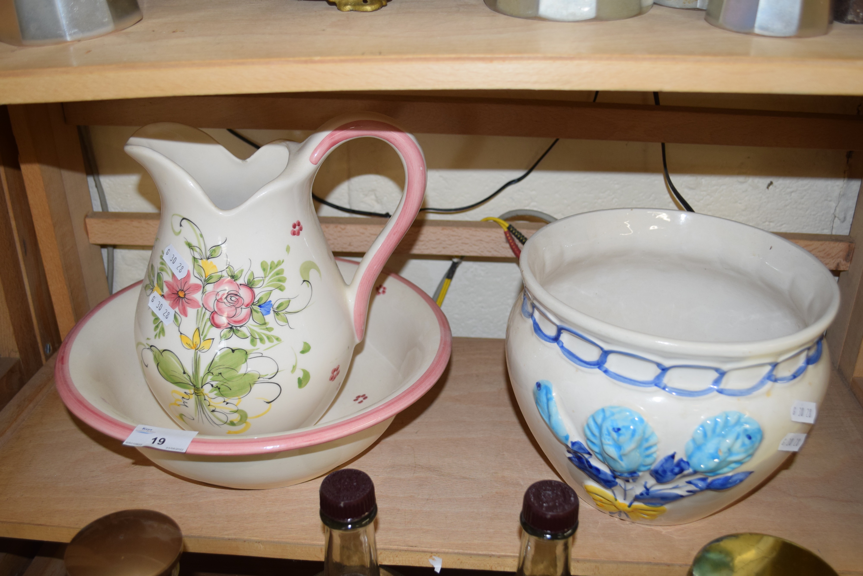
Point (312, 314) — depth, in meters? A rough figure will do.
It's about 0.78m away.

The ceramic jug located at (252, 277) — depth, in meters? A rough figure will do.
It's about 0.76m away.

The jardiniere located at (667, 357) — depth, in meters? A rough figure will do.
It's about 0.67m away.

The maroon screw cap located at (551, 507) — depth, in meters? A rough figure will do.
It's about 0.65m away.

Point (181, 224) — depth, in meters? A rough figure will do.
It's about 0.76m away.

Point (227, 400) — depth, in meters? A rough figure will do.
It's about 0.78m away.

